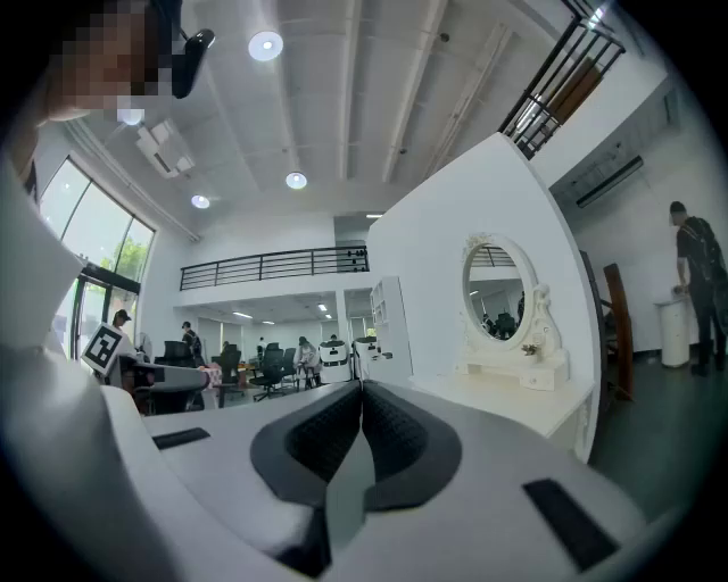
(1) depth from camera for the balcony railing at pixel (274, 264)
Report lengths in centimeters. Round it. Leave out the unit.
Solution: 441
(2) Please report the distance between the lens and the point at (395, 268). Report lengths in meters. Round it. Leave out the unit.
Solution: 2.58
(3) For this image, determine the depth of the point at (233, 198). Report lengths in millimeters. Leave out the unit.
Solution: 4764
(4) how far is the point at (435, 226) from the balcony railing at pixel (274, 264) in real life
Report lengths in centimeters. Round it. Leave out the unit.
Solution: 432
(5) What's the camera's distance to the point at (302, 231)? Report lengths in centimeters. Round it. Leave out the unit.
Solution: 486
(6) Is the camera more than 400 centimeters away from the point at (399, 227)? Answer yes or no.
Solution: No.
